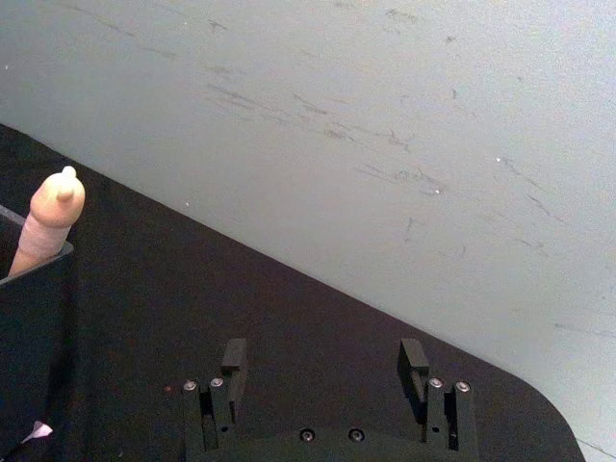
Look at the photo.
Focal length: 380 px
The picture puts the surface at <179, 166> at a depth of 46.1 cm.
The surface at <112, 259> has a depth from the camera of 35.7 cm.
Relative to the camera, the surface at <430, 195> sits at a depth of 39.1 cm.
